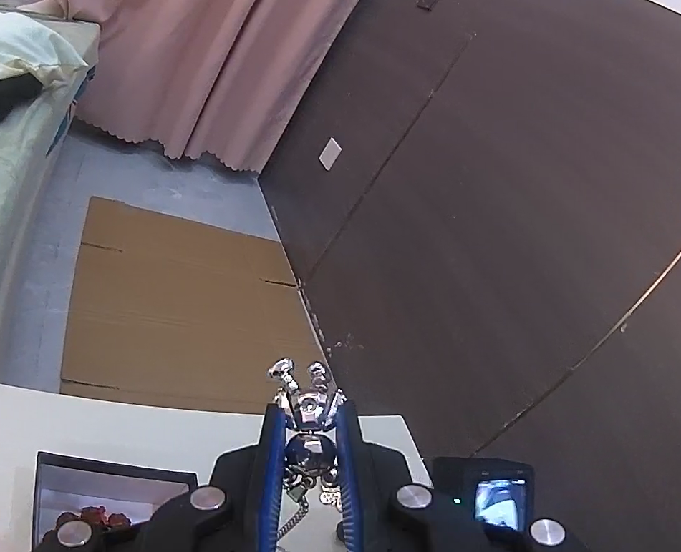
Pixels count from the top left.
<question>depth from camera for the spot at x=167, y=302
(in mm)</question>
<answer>About 1056 mm</answer>
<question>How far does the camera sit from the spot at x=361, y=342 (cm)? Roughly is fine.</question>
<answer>About 112 cm</answer>
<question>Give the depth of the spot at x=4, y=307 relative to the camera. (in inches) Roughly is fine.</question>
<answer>About 20 in</answer>
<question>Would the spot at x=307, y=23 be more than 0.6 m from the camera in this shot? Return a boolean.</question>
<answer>True</answer>
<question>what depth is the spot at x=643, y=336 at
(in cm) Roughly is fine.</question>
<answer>About 57 cm</answer>
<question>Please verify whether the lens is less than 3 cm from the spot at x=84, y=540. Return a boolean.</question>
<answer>False</answer>
